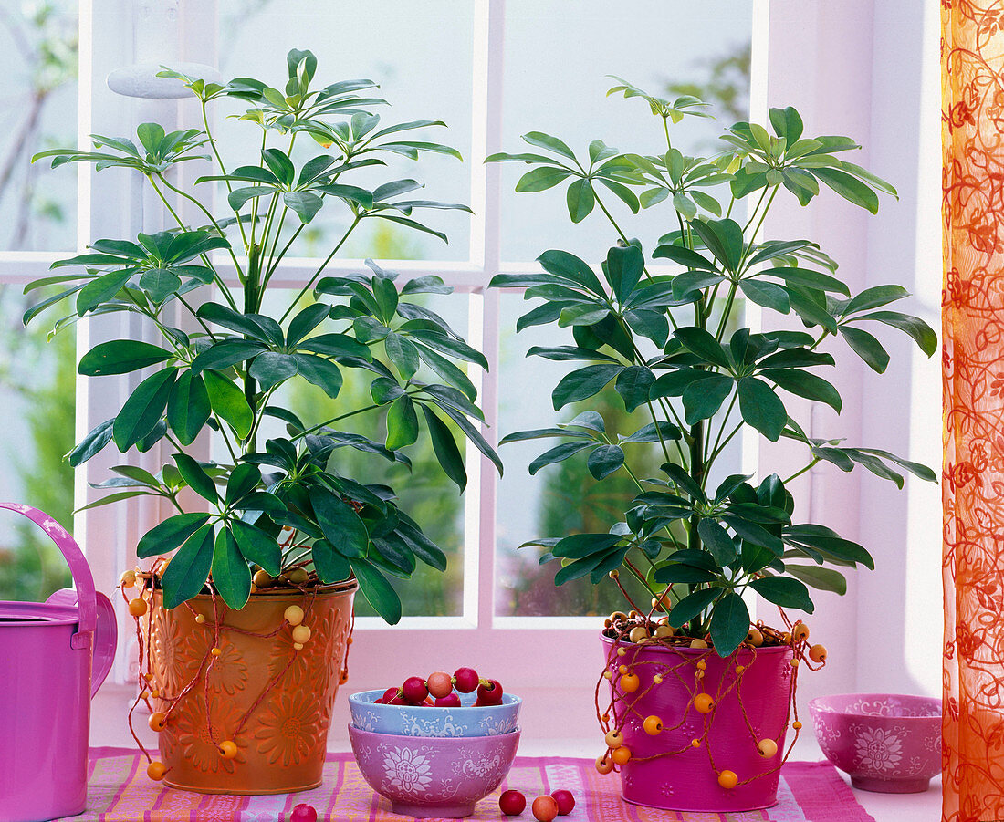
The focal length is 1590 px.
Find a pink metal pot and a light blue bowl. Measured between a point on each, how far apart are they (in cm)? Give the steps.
Pink metal pot: at (710, 729), depth ≈ 119.9 cm
Light blue bowl: at (434, 717), depth ≈ 118.9 cm
Difference in the image plane ≈ 20.7 cm
Depth difference = 119.9 - 118.9 = 1.0 cm
Straight-line distance = √(difference in the image plane² + depth difference²) = √(20.7² + 1.0²) = 20.7 cm
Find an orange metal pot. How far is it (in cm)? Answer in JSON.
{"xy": [248, 689], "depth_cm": 121.6}
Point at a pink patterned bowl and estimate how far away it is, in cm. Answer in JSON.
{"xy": [433, 769], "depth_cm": 117.7}
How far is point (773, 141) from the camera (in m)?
1.21
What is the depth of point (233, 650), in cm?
121.4
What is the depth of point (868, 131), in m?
1.50
